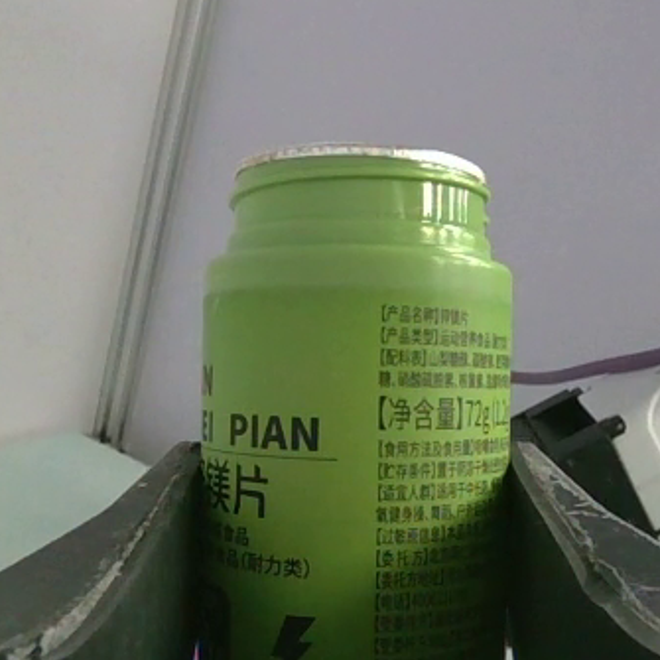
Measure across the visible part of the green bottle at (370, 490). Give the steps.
Real size ≈ 4.3 cm
Endpoints: (204, 487), (497, 494)
Size in pixels = sqrt((497 - 204)^2 + (494 - 487)^2) = 293 px
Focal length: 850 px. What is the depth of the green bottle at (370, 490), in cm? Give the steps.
Depth = focal length * real size / size in pixels = 850 * 4.3 / 293 = 12.5 cm
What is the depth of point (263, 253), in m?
0.120
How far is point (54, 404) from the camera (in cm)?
94.4
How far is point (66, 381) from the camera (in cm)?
94.8
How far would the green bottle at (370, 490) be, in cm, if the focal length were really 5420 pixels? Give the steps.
Depth = focal length * real size / size in pixels = 5420 * 4.3 / 293 = 79.5 cm
